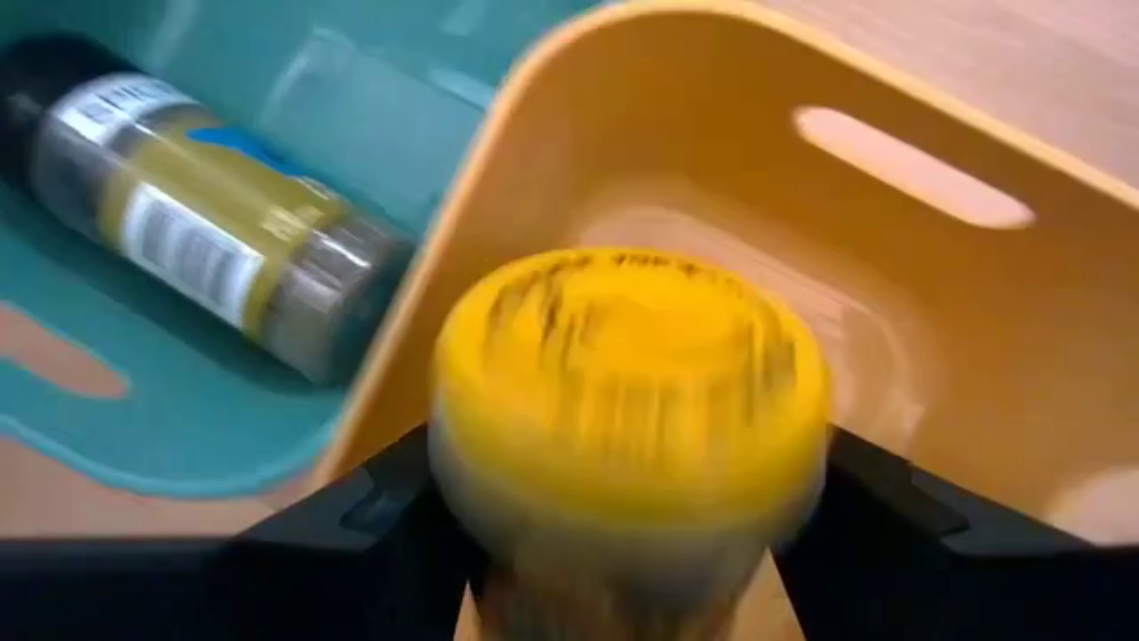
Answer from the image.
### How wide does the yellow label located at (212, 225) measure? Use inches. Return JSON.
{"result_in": 2}

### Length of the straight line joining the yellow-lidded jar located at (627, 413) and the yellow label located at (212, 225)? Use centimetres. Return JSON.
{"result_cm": 12}

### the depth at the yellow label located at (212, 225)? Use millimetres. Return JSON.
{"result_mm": 137}

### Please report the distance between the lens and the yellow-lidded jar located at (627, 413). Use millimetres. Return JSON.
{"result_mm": 69}

